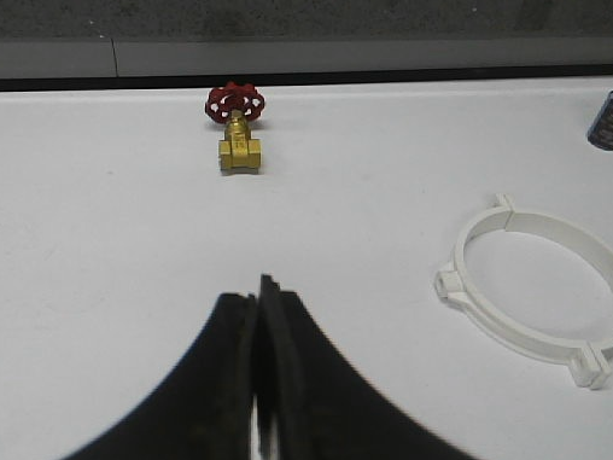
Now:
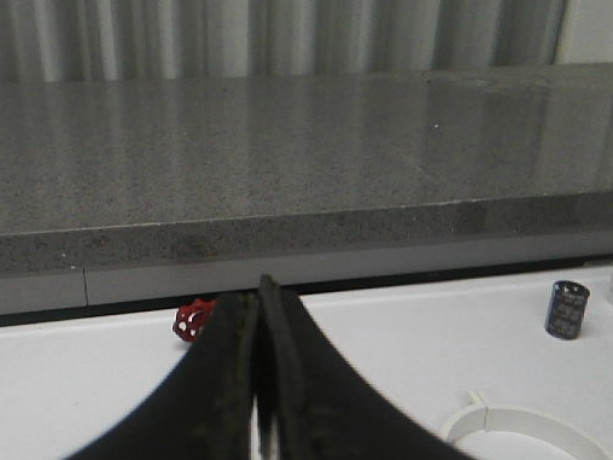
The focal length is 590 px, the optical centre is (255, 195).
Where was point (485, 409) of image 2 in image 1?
[510, 212]
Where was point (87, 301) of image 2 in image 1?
[116, 72]
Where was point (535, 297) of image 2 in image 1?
[585, 103]
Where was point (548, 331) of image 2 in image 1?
[589, 140]
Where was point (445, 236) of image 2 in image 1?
[504, 31]
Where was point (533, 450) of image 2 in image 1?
[550, 254]
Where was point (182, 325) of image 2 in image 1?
[214, 106]
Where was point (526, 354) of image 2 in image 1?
[562, 162]
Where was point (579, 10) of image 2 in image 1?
out of view
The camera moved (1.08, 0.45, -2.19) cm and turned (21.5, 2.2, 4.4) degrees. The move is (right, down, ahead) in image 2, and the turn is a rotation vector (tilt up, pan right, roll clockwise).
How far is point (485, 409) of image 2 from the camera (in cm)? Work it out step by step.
Same point in image 1: (510, 212)
Lens distortion: small
Corrected for the turn = (510, 212) rotated by (-21.5, -2.2, -4.4) degrees = (512, 424)
Disparity in x = 512 - 485 = 27 px
Pixels from centre = 512 - 255 = 257 px
Depth = (focal length * move right - pixels from centre * move ahead) / disparity = (590 * 1.08 - 257 * (-2.19)) / 27 = (637.2 - (-562.83)) / 27 = 1200.03 / 27 = 44.4 cm
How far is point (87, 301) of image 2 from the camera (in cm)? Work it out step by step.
Same point in image 1: (116, 72)
Lens distortion: small
Corrected for the turn = (116, 72) rotated by (-21.5, -2.2, -4.4) degrees = (92, 308)
Disparity in y = 308 - 301 = 7 px, too small to triangulate
Estimated depth ~ 58.8 cm
